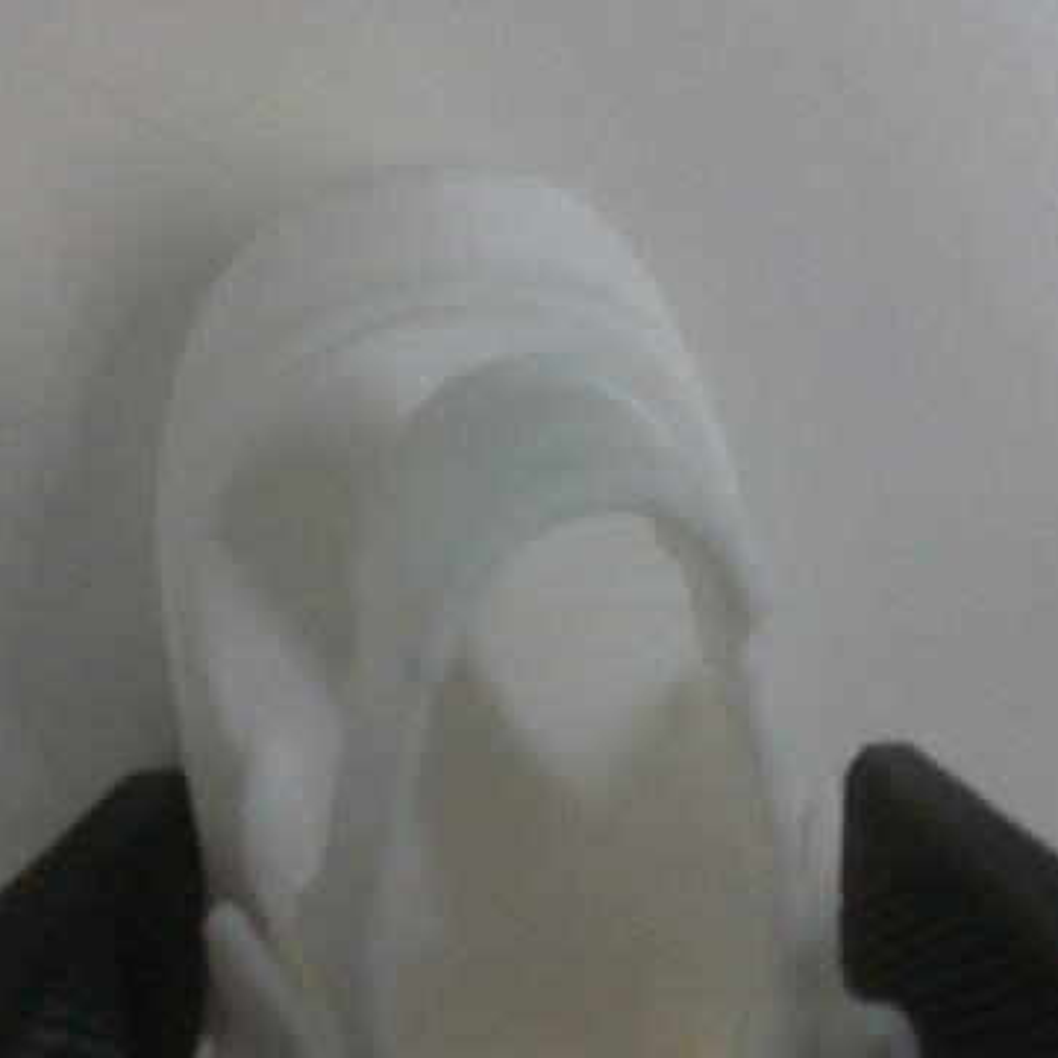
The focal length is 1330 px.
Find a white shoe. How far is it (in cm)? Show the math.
Location: (468, 577)
Edges: (173, 658), (763, 591)
Apparent span = √((763 - 173)² + (658 - 591)²) = 594 px
True span ≈ 5.5 cm
Depth = focal length · true span / apparent span = 1330 · 5.5 / 594 = 12.3 cm
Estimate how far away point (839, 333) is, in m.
0.123
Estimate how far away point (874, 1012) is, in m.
0.113
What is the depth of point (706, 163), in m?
0.117
